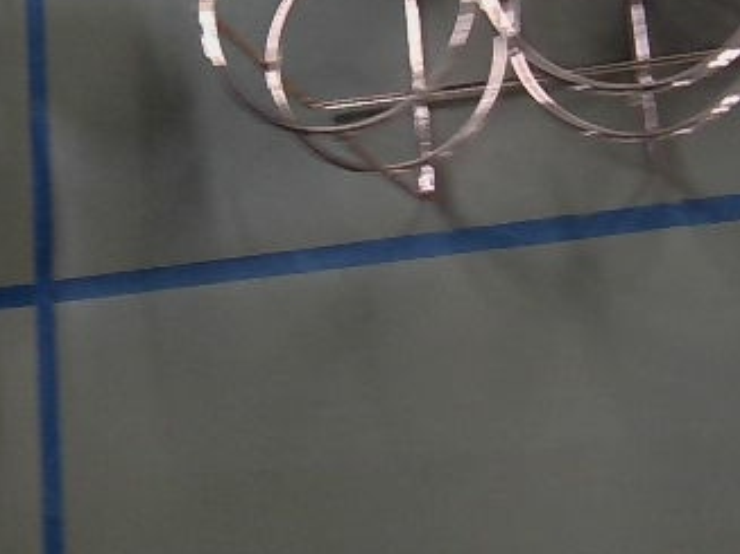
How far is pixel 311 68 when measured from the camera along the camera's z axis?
43.7 cm

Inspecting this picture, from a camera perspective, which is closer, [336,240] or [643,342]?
[643,342]

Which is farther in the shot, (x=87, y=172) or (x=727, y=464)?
(x=87, y=172)

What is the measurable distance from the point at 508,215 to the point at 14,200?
22.2cm

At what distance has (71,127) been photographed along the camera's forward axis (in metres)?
0.467

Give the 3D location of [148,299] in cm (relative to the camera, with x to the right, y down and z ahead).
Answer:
(-9.4, 0.9, 44.7)

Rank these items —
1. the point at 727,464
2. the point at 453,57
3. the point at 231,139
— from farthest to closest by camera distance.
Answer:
the point at 231,139 → the point at 453,57 → the point at 727,464

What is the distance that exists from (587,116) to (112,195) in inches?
8.08

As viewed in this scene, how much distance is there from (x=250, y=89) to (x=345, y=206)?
0.223ft

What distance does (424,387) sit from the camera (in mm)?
411

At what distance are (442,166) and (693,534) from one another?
0.165 m

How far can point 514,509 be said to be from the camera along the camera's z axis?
1.301ft

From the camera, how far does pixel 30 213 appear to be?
467 millimetres

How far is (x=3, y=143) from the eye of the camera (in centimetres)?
47.6

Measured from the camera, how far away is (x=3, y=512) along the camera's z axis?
1.496 feet

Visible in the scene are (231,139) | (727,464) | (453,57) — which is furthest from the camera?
(231,139)

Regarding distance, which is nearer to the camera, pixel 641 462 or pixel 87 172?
pixel 641 462

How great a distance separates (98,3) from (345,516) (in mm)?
250

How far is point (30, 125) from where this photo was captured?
0.472m

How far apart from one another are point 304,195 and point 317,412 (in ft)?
0.289

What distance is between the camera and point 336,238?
1.400 ft

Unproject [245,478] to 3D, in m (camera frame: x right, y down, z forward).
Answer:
(-0.050, 0.080, 0.427)

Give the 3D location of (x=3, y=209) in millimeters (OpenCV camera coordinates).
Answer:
(-164, -31, 472)
